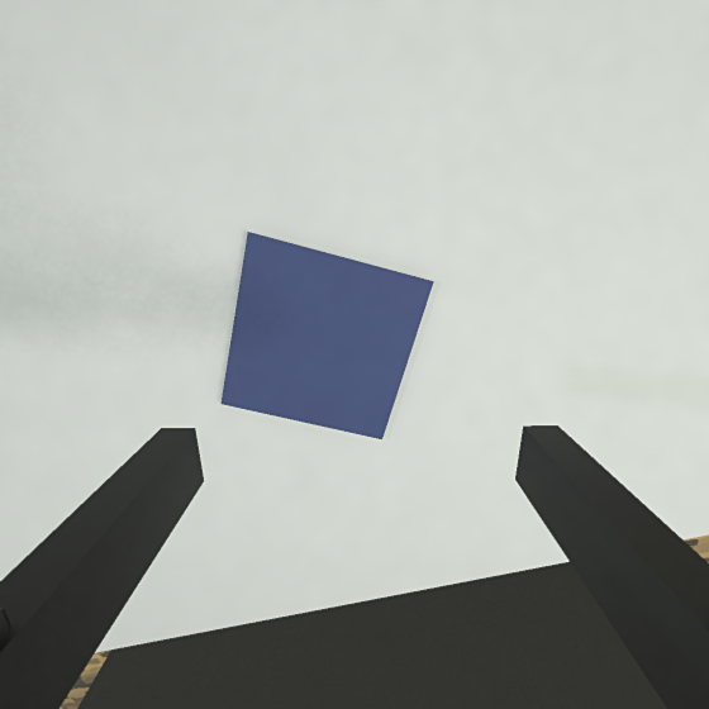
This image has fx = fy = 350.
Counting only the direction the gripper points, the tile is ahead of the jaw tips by ten centimetres.
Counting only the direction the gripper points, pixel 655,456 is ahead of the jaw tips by eleven centimetres.
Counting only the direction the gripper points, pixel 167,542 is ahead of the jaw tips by ten centimetres.
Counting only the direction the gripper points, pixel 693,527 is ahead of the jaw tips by eleven centimetres.
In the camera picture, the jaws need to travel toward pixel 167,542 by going down.
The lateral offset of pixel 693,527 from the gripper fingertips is twenty-three centimetres right.
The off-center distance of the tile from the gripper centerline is two centimetres left.
